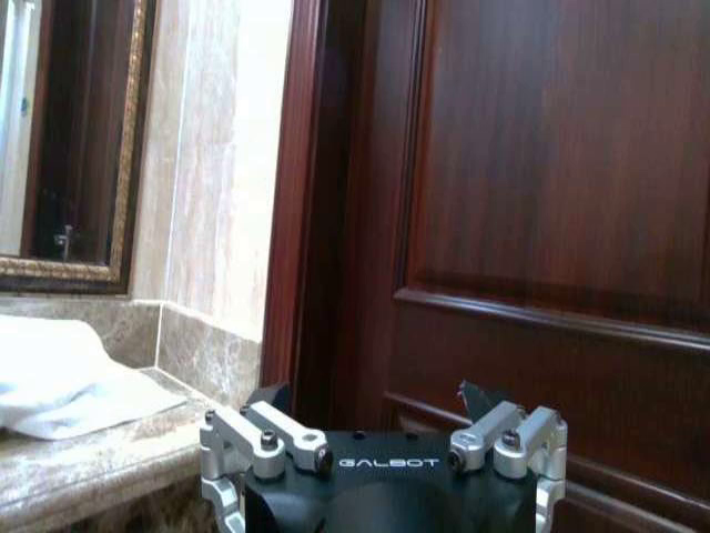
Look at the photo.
[request] I'd like the distance from the camera to the towel @ (57, 378). (Unit: mm) Digits only.
[reply] 528
[request] Please determine how far apart pixel (505, 198) and the towel @ (57, 378) are. (Unit: mm) Digits only.
[reply] 693
[request] Say the depth of pixel (432, 183). (Unit: mm) Digits only.
[reply] 602
[request] pixel (239, 89) vs pixel (608, 269), which is further away
[reply] pixel (239, 89)
[request] Can you tell how far pixel (8, 288) is from the camera in mm? Digits only.
[reply] 638
